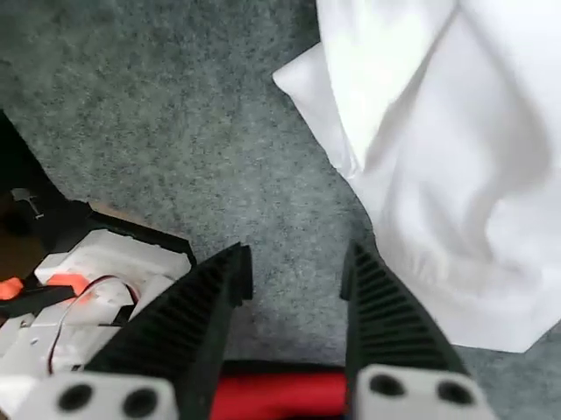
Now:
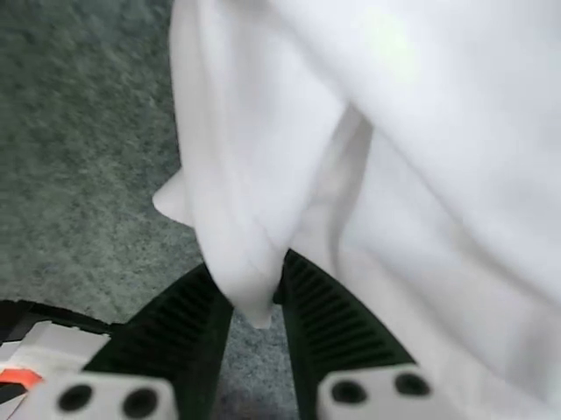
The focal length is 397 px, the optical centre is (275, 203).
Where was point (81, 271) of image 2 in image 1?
[155, 174]
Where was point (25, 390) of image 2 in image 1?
[74, 295]
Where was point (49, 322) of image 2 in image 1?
[105, 230]
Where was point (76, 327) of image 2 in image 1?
[130, 236]
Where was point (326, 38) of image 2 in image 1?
out of view
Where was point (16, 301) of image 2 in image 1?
[85, 202]
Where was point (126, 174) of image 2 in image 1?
[225, 78]
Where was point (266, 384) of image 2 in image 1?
[292, 304]
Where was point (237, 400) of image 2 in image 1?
[262, 321]
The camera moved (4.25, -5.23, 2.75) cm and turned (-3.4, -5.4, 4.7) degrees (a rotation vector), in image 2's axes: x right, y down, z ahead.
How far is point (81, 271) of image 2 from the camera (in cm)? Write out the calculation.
Same point in image 1: (155, 174)
Lens distortion: small
Corrected for the turn = (155, 174) rotated by (3.4, 5.4, -4.7) degrees = (191, 159)
Shift in y = 159 - 271 = -112 px
Pixels from centre = 159 - 203 = -44 px
Depth = (focal length * move down - pixels from centre * move ahead) / shift = (397 * (-5.23) - (-44) * 2.75) / (-112) = (-2076.31 - (-121)) / (-112) = -1955.31 / (-112) = 17.5 cm
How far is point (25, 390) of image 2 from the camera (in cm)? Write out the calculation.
Same point in image 1: (74, 295)
Lens distortion: small
Corrected for the turn = (74, 295) rotated by (3.4, 5.4, -4.7) degrees = (128, 281)
Shift in y = 281 - 390 = -109 px
Pixels from centre = 281 - 203 = 78 px
Depth = (focal length * move down - pixels from centre * move ahead) / shift = (397 * (-5.23) - 78 * 2.75) / (-109) = (-2076.31 - 214.5) / (-109) = -2290.81 / (-109) = 21.0 cm
